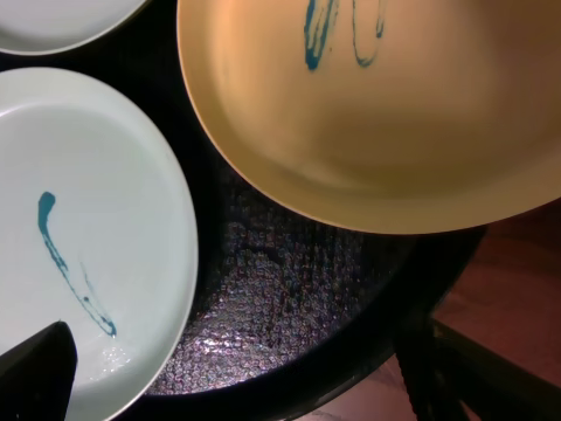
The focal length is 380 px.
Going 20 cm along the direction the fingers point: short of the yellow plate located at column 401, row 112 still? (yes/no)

No.

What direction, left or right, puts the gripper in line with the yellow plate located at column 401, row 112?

Right, that's it.

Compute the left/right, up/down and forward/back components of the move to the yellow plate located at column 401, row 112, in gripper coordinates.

The gripper should go 7.0 cm right, 4.3 cm up and 8.3 cm forward.

